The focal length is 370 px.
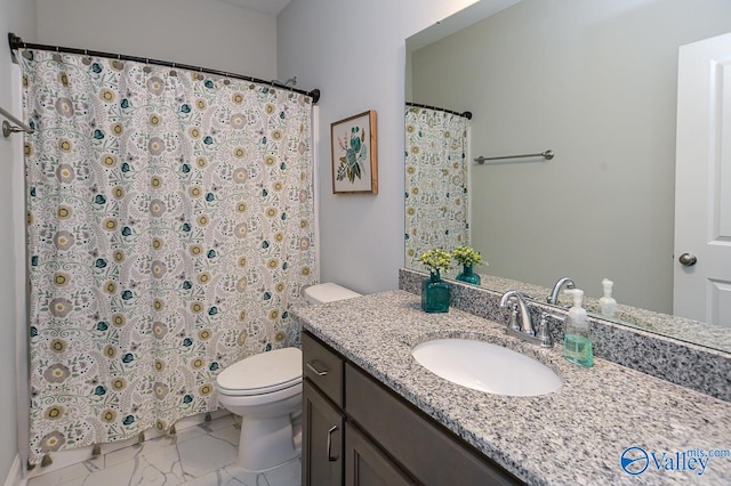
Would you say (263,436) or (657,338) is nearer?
(657,338)

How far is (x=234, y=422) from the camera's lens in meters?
2.20

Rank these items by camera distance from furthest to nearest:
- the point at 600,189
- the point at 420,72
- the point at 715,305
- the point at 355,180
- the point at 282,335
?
1. the point at 282,335
2. the point at 355,180
3. the point at 420,72
4. the point at 600,189
5. the point at 715,305

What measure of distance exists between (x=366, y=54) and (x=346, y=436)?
67.1 inches

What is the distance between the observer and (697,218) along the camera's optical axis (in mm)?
858

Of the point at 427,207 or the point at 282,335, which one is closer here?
the point at 427,207

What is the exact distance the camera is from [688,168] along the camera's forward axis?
0.86m

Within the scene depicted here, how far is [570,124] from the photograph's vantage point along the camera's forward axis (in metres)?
1.09

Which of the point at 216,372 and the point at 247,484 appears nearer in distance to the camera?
the point at 247,484

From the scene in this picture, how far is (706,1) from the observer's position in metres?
0.83

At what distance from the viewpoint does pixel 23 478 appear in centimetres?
171

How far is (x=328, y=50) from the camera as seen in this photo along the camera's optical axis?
7.14 ft

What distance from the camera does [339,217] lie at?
7.27 ft

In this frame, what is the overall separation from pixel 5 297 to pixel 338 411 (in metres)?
1.48

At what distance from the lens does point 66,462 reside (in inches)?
71.9

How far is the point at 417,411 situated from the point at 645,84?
38.1 inches

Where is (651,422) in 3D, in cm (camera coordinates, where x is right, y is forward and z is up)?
(53, 69, -33)

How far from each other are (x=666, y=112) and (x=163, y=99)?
2084mm

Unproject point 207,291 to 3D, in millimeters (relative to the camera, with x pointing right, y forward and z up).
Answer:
(-888, 2090, -272)

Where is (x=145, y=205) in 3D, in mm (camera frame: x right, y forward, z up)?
(-1129, 1912, 191)

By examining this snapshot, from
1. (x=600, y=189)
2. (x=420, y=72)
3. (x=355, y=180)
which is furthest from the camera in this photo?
(x=355, y=180)

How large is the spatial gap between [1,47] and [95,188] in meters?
0.63

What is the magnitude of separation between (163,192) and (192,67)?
26.6 inches
